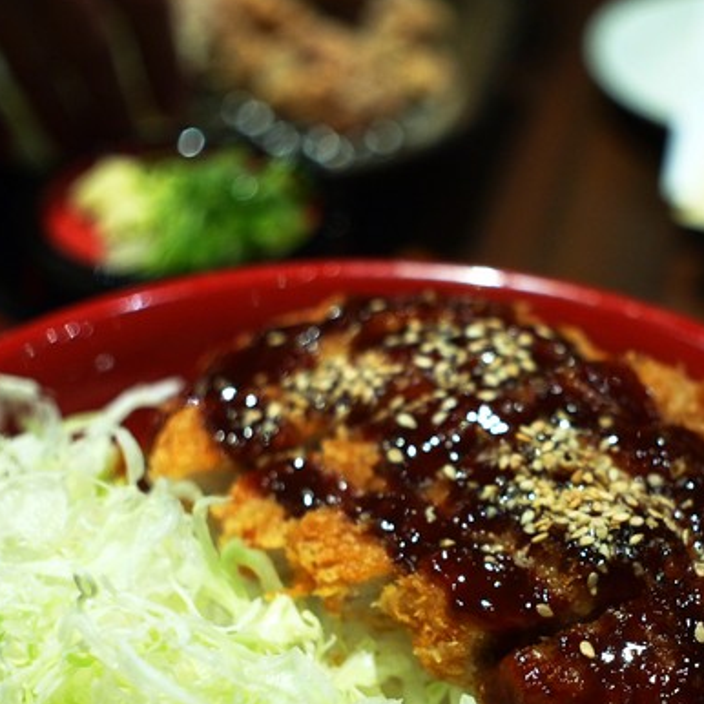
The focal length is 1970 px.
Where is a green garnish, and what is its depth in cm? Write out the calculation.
Pixel: (194, 210)
Opposite edges: (81, 212), (310, 210)
Size in the image = sqrt((310 - 81)**2 + (212 - 210)**2) = 229 px
True size ~ 6.4 cm
Depth = focal length * true size / size in the image = 1970 * 6.4 / 229 = 55.1 cm
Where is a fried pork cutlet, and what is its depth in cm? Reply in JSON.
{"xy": [549, 529], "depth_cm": 31.3}
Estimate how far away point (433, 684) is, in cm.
31.6
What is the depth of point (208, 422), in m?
0.34
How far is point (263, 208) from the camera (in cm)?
55.1
